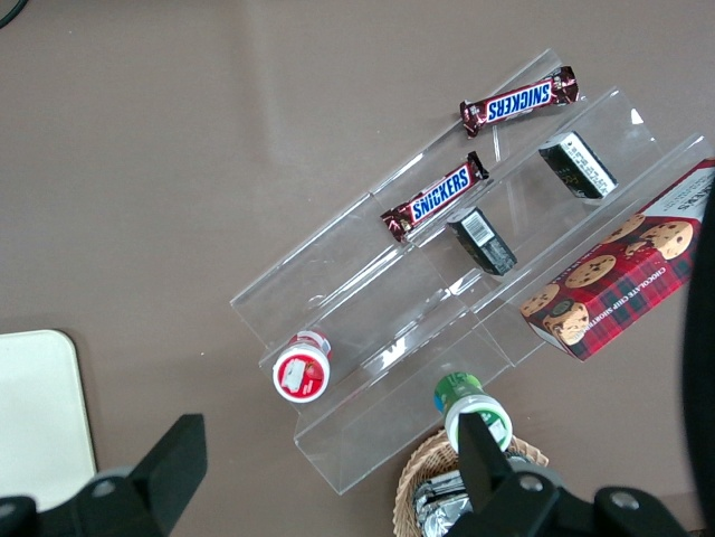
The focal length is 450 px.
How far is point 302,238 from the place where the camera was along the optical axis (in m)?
0.584

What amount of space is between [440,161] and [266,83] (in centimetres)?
24.5

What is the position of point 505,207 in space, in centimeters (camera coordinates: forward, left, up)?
(59.0, -18.8, 7.7)

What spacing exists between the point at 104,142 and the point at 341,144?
30.1cm

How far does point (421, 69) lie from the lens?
0.570 metres

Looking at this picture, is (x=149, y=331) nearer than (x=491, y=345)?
No

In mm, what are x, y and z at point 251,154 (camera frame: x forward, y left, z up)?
(576, 146, 143)

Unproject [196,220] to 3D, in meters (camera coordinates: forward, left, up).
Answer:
(0.581, 0.220, 0.058)

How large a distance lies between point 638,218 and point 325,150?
36.4 centimetres

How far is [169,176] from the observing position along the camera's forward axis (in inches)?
22.65

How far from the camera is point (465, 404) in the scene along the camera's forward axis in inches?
14.15

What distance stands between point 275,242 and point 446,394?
30.0cm

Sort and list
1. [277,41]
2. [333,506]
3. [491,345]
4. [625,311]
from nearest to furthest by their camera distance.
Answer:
[625,311] < [491,345] < [277,41] < [333,506]

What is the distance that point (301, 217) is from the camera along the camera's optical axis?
22.99 inches

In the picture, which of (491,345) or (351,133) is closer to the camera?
(491,345)

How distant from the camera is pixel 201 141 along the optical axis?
0.572m

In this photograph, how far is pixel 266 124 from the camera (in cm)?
57.2

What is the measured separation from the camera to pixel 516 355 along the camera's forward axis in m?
0.489

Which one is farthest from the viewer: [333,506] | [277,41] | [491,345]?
[333,506]

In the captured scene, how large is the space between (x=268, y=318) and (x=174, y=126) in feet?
0.897

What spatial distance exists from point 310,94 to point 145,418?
0.487 meters

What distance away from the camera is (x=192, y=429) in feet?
0.424
